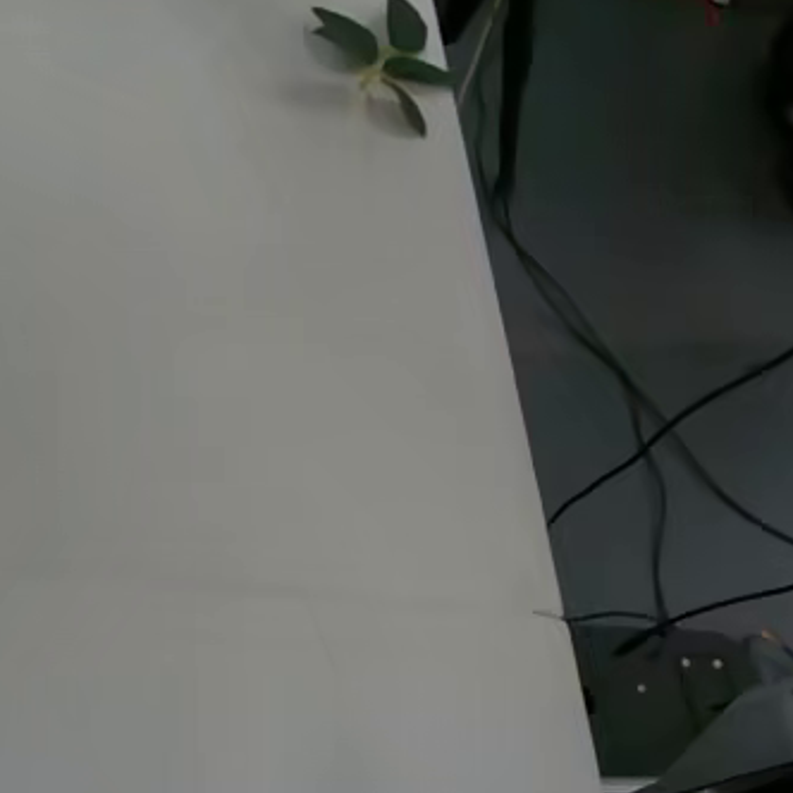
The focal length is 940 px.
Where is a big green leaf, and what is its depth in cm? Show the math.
Pixel: (359, 44)
Edge pixels: (313, 9), (375, 57)
Size in the image = sqrt((375 - 313)^2 + (57 - 9)^2) = 78 px
Real size: about 5.4 cm
Distance = focal length * real size / size in the image = 940 * 5.4 / 78 = 65.1 cm
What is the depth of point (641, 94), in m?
2.137
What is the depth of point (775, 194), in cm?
199.6
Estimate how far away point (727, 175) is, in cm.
200.6
